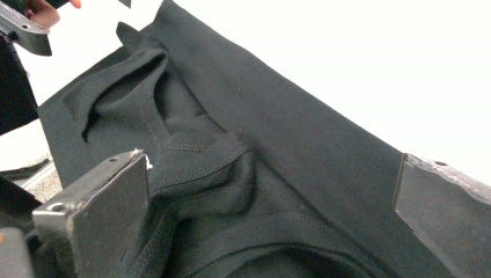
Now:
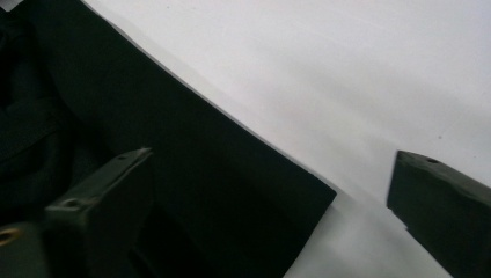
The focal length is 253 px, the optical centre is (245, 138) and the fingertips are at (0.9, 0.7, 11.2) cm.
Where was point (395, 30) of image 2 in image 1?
out of view
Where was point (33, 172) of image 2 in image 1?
[228, 185]
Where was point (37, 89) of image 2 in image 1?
[195, 107]
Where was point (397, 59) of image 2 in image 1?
out of view
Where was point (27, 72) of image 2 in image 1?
[182, 90]
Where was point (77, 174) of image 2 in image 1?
[263, 191]
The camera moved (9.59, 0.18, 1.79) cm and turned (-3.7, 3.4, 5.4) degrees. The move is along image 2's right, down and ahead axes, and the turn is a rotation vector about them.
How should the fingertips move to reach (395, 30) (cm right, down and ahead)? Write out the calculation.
In image 1: out of view, so can't triangulate
Estimated depth ≈ 14.4 cm
Right of the camera ≈ 8.7 cm
Down from the camera ≈ -6.2 cm
From the fingertips = (right, down, depth) - fingertips = (8.7, -6.2, 14.4) - (0.9, 0.7, 11.2) = (7.8, -6.9, 3.2) cm
Is that point where the fingertips would close? no
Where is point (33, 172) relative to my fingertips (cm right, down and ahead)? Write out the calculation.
In image 1: (228, 185)
Lens distortion: small
Without the rotation = (228, 185) rotated by (3.7, -3.4, -5.4) degrees = (217, 171)
Parallax in x = 217 - 33 = 184 px
Pixels from centre = 217 - 245 = -28 px
Depth = (focal length * move right - pixels from centre * move ahead) / parallax = (253 * 9.59 - (-28) * 1.79) / 184 = (2426.27 - (-50.12)) / 184 = 2476.39 / 184 = 13.5 cm
Right of the camera ≈ -11.5 cm
Down from the camera ≈ 1.8 cm
From the fingertips = (right, down, depth) - fingertips = (-11.5, 1.8, 13.5) - (0.9, 0.7, 11.2) = (-12.4, 1.1, 2.3) cm
Is that point where the fingertips would close? no
